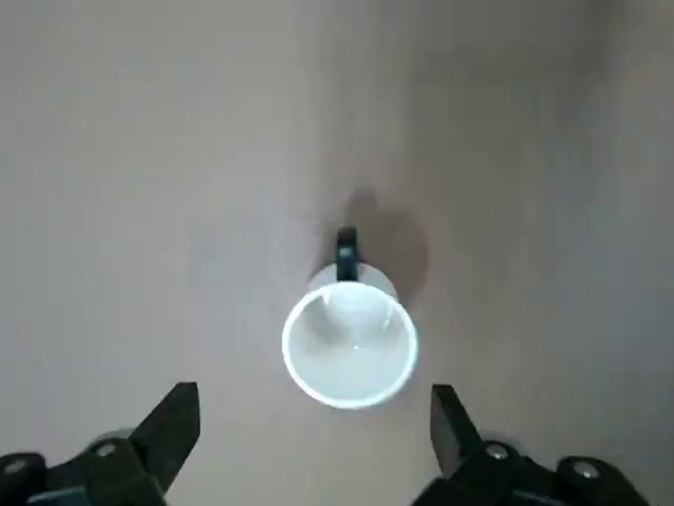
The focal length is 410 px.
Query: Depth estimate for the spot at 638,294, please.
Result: 359 mm
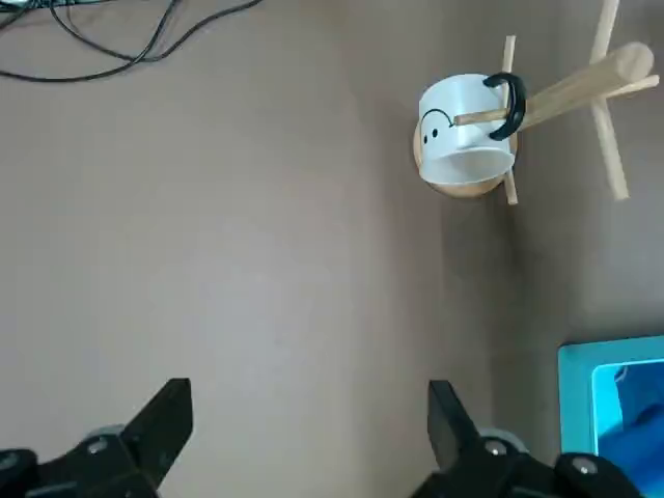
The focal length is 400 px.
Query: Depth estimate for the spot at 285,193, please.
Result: 602 mm
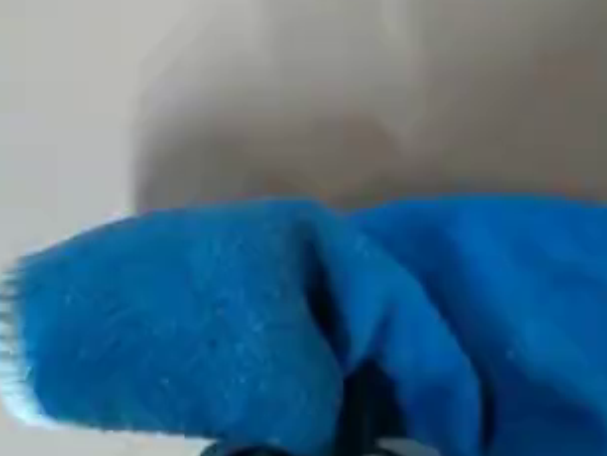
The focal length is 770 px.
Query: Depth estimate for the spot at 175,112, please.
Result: 178 mm
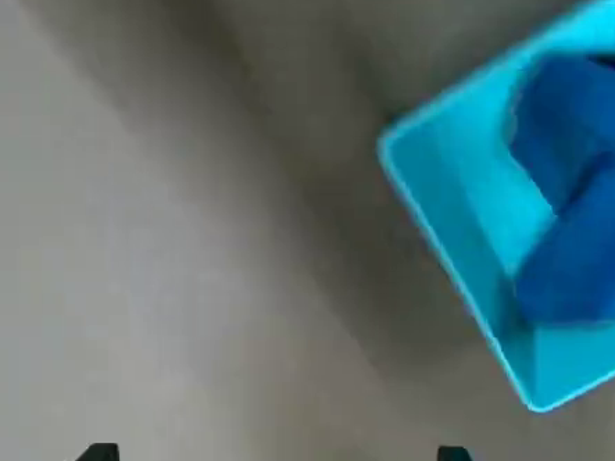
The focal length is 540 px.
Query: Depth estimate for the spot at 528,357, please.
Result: 443 mm
